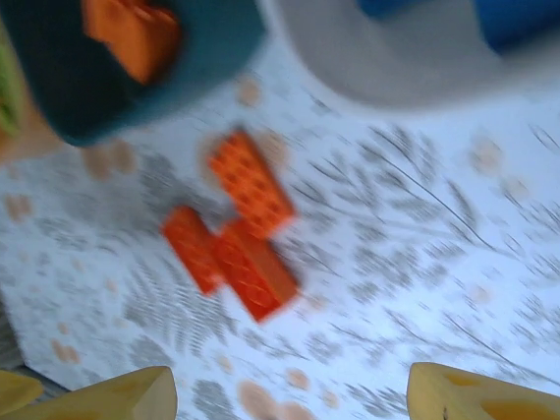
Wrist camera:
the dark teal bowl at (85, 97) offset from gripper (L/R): left by 13 centimetres
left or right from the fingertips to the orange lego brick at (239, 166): left
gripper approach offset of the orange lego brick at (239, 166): 16 centimetres
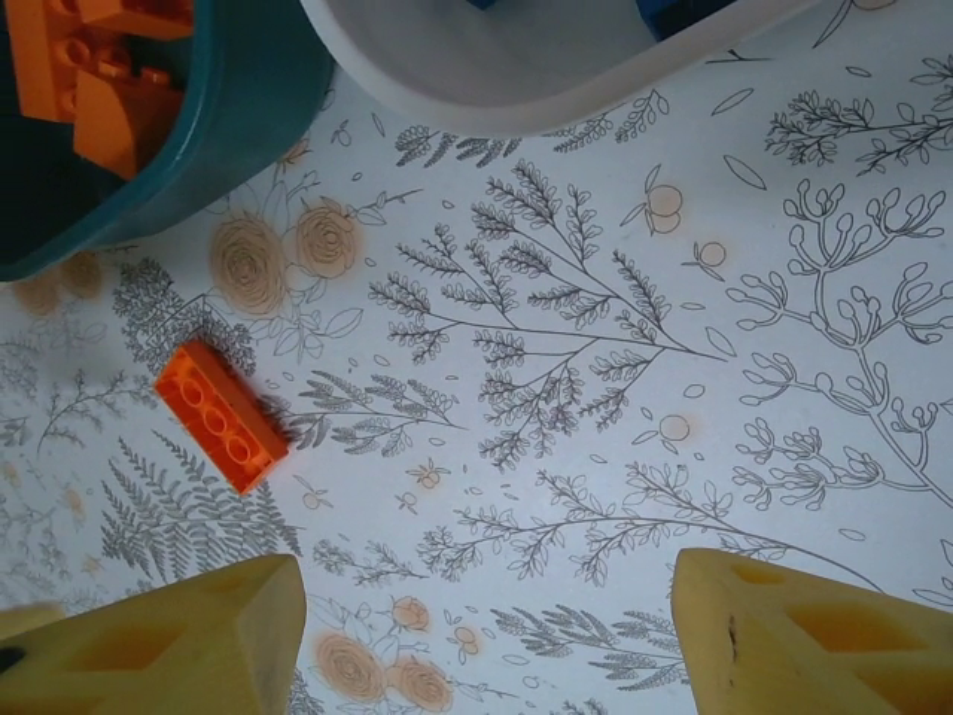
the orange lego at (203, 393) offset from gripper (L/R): left by 12 centimetres
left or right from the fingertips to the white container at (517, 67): right
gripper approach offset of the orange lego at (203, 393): 15 centimetres
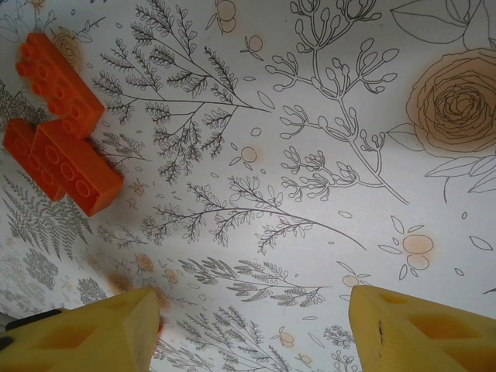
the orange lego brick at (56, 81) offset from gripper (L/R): left by 13 centimetres
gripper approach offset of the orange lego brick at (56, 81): 14 centimetres
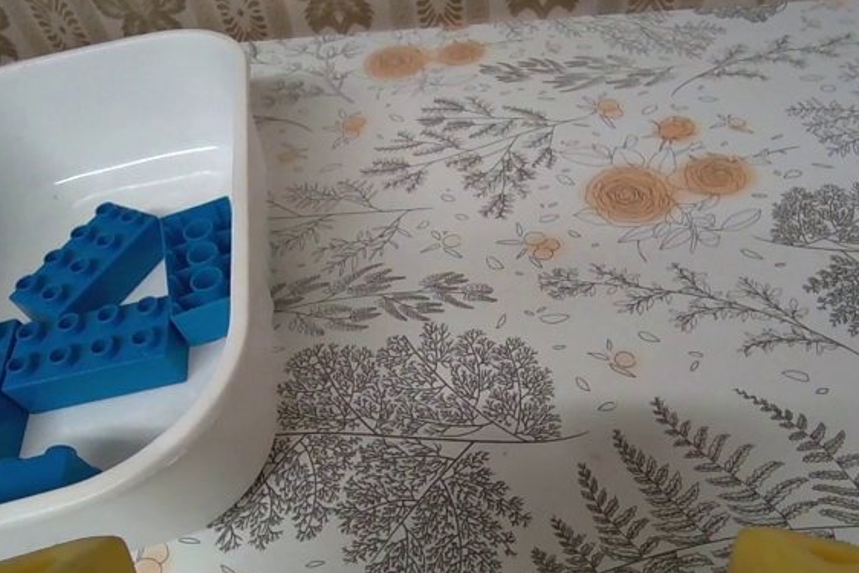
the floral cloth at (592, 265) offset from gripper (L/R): right by 7 centimetres
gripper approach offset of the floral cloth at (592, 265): 17 centimetres
